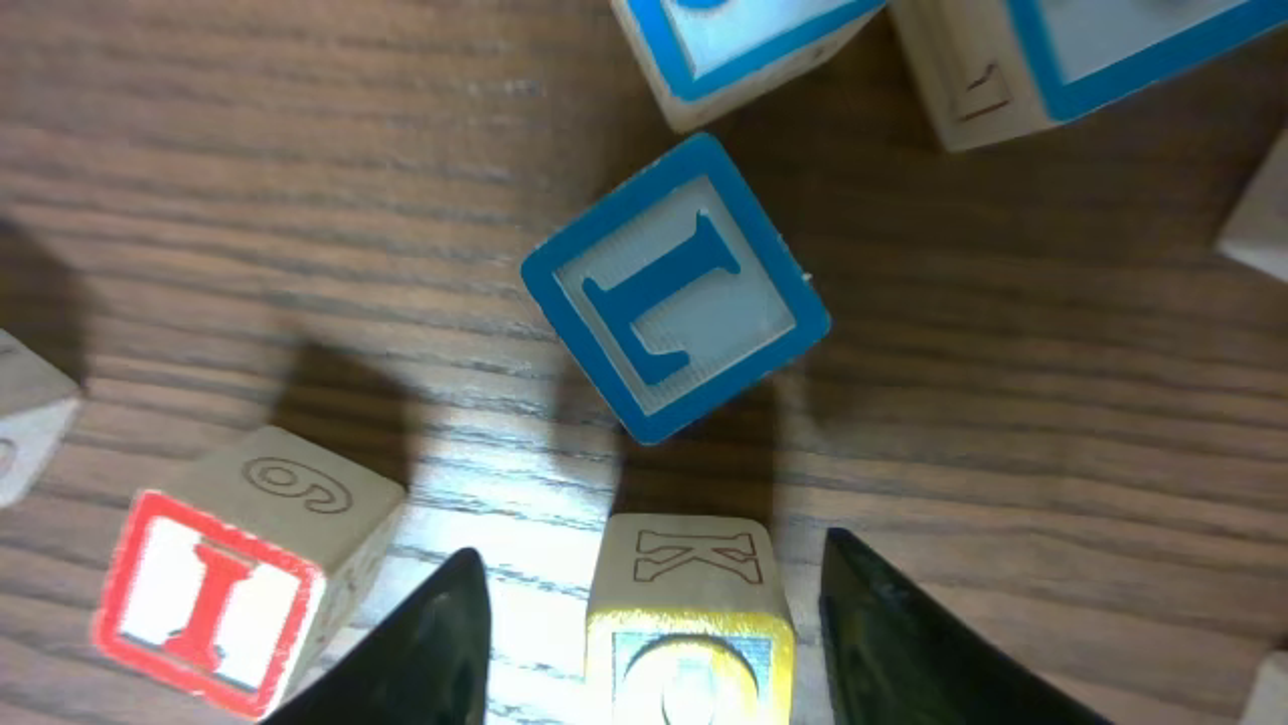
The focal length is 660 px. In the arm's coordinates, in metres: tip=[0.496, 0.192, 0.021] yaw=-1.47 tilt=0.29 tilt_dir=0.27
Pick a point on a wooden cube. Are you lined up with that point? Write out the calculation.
Wooden cube: at (691, 635)
Where the gripper would land: (636, 599)
Offset right in the picture ≈ 0.008 m
Offset up in the picture ≈ -0.004 m
Picture right, in the arm's axes = (cos(yaw), sin(yaw)) = (cos(-1.47), sin(-1.47)) = (0.101, -0.995)
Picture up, in the arm's axes = (-sin(yaw), cos(yaw)) = (0.995, 0.101)
Move = offset right × picture right + offset up × picture up = 0.008 × (0.101, -0.995) + (-0.004) × (0.995, 0.101) = (-0.003, -0.008) m
Goal = tip + move = (0.496, 0.192) + (-0.003, -0.008) = (0.493, 0.184) m
Length of the move = √((-0.003)² + (-0.008)²) = 0.009 m
Lined up (within 0.02 m)? 0.009 < 0.02, so yes
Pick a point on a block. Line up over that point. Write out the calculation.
Block: at (669, 282)
Where the gripper would land: (636, 599)
Offset right in the picture ≈ 0.004 m
Offset up in the picture ≈ 0.046 m
Picture right, in the arm's axes = (cos(yaw), sin(yaw)) = (cos(-1.47), sin(-1.47)) = (0.101, -0.995)
Picture up, in the arm's axes = (-sin(yaw), cos(yaw)) = (0.995, 0.101)
Move = offset right × picture right + offset up × picture up = 0.004 × (0.101, -0.995) + 0.046 × (0.995, 0.101) = (0.046, 0.001) m
Goal = tip + move = (0.496, 0.192) + (0.046, 0.001) = (0.542, 0.193) m
Length of the move = √(0.046² + 0.001²) = 0.046 m
Lined up before the move (within 0.02 m)? 0.046 ≥ 0.02, so no
